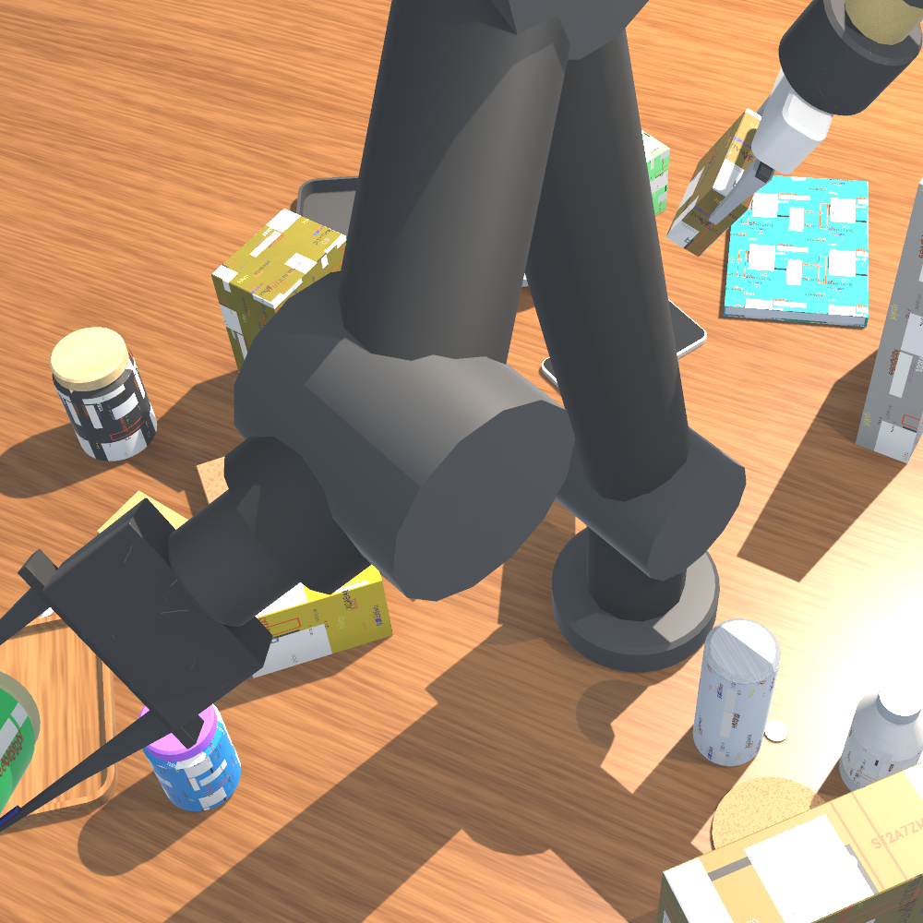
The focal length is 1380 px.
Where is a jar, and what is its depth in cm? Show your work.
Pixel: (102, 393)
Edge pixels: (77, 330), (128, 457)
Apparent size = sqrt((128 - 77)**2 + (457 - 330)**2) = 137 px
Physical size ~ 12.5 cm
Depth = focal length * physical size / apparent size = 1380 * 12.5 / 137 = 125.9 cm
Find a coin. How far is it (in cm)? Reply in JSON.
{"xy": [776, 731], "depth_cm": 107.1}
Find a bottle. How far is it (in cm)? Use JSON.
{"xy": [883, 734], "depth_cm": 96.9}
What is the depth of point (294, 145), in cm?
156.5
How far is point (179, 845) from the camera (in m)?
1.048
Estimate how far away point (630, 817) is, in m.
1.037
